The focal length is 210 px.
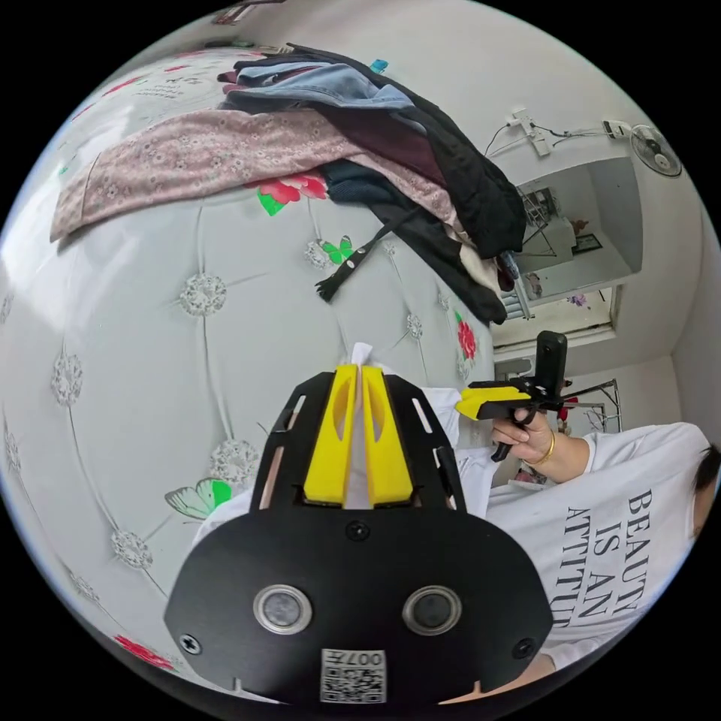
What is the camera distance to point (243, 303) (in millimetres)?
129

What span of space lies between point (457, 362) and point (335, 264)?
0.765 ft

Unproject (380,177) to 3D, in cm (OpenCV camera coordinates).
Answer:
(2.5, -26.7, 22.7)

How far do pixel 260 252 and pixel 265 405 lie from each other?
0.382 feet

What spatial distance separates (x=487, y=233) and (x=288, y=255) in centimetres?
43.4

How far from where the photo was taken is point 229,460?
0.107m

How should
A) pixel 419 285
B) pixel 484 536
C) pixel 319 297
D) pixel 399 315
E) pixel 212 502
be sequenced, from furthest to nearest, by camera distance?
1. pixel 419 285
2. pixel 399 315
3. pixel 319 297
4. pixel 212 502
5. pixel 484 536

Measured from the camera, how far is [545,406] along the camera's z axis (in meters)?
0.199

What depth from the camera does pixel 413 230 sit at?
0.271 metres

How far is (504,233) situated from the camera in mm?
365

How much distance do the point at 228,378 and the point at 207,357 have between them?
1.9 centimetres

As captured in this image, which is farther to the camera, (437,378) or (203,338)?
(437,378)

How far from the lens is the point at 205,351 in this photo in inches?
4.30

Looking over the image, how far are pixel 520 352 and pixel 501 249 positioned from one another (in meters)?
2.969

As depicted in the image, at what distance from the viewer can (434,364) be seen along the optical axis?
26.4cm

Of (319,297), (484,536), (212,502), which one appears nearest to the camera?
(484,536)

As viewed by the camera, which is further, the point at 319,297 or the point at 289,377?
the point at 319,297

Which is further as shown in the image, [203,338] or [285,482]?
[203,338]

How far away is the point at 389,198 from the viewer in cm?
24.9

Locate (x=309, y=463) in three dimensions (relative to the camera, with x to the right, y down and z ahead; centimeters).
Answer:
(-1.9, 3.4, 6.9)

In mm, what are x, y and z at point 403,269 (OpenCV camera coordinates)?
(54, -128, 260)

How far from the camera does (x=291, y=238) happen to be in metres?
0.160
